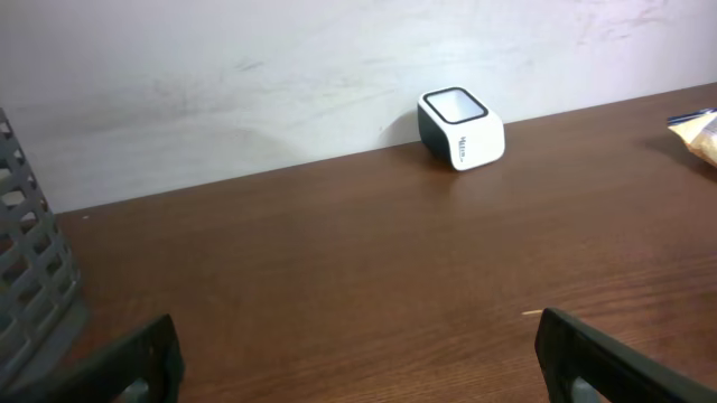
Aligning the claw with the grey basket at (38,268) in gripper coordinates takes 0.277 m to the left and 0.115 m down.
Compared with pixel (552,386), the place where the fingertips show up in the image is higher.
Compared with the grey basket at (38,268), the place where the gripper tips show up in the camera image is lower.
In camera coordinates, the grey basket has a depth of 0.310 m.
